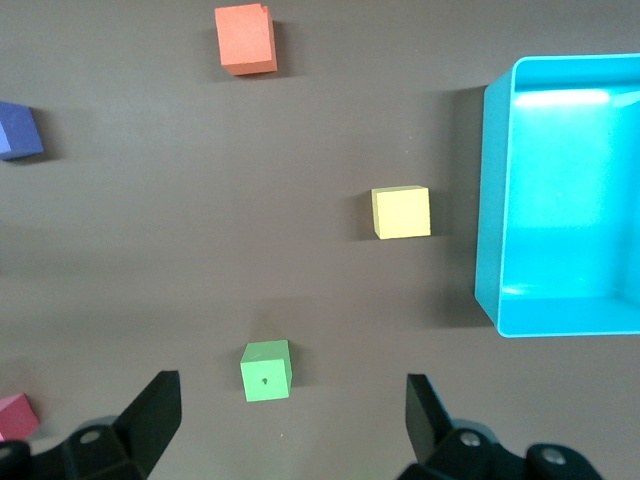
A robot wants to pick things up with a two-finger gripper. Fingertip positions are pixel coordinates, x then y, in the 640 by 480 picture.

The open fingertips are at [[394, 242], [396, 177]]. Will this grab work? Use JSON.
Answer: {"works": true}

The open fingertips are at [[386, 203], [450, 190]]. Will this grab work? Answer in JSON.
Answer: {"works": false, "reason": "finger_hits_object"}

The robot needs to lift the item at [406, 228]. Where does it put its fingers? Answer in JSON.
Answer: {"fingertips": [[387, 241], [413, 178]]}

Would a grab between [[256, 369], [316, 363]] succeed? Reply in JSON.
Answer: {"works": false, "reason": "finger_hits_object"}

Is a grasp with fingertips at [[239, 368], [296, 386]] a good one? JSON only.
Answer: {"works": true}

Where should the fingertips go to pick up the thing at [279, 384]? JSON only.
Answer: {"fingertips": [[237, 354], [296, 364]]}

